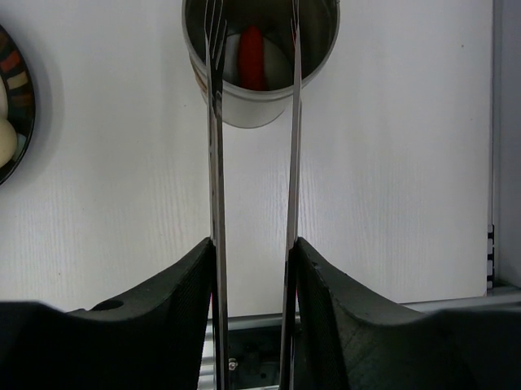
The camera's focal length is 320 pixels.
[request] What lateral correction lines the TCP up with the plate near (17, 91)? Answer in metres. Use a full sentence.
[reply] Centering the tool tip on the plate near (17, 91) calls for a sideways translation of 0.241 metres left.
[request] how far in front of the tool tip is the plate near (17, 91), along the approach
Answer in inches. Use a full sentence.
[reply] To be level with the plate near (17, 91), the gripper must still advance 8.2 inches.
